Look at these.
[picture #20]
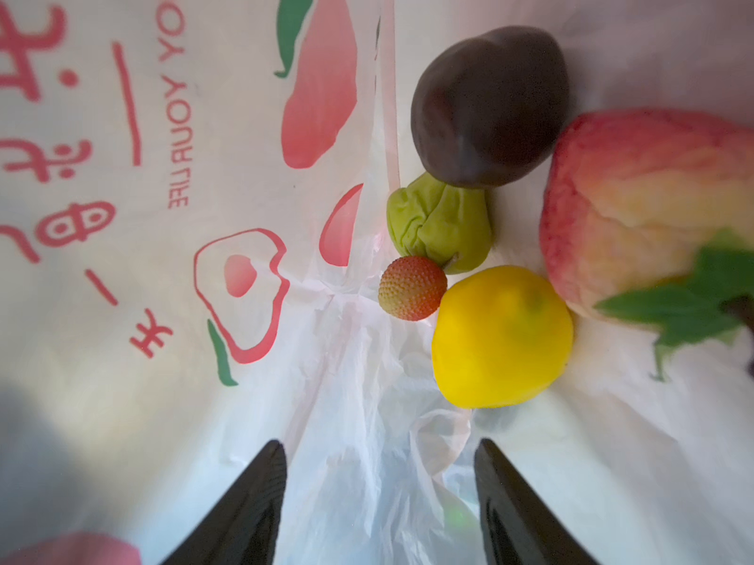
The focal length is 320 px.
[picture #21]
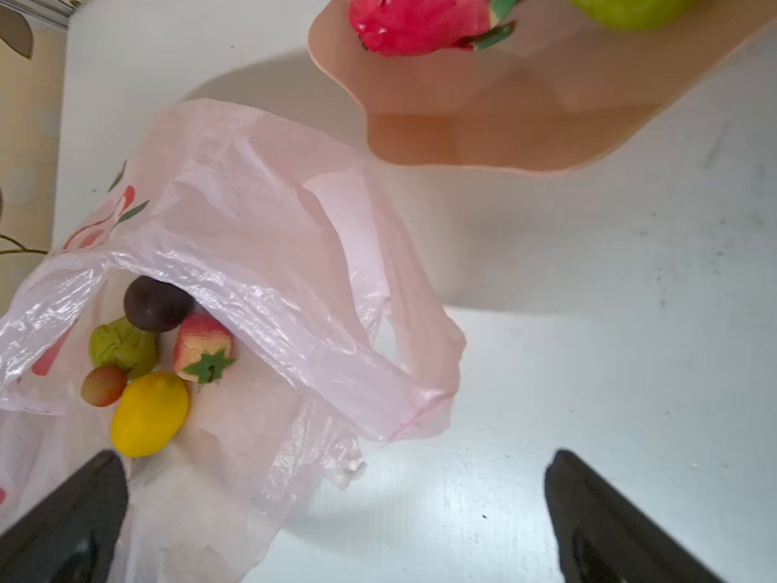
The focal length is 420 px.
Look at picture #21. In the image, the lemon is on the left.
